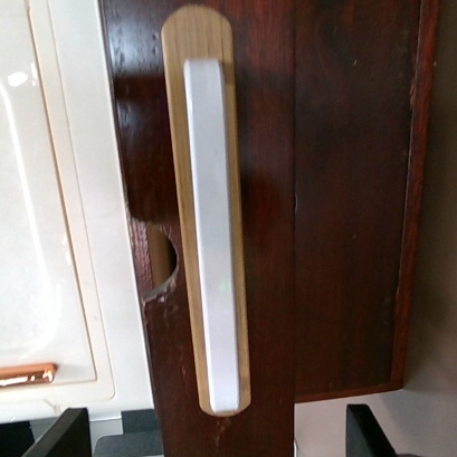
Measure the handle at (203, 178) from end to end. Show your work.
True size ≈ 19.2 cm
Endpoints: (195, 5), (216, 415)
Apparent size = sqrt((216 - 195)^2 + (415 - 5)^2) = 411 px
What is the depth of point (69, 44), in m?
0.26
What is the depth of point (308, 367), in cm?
35.4
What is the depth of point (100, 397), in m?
0.35
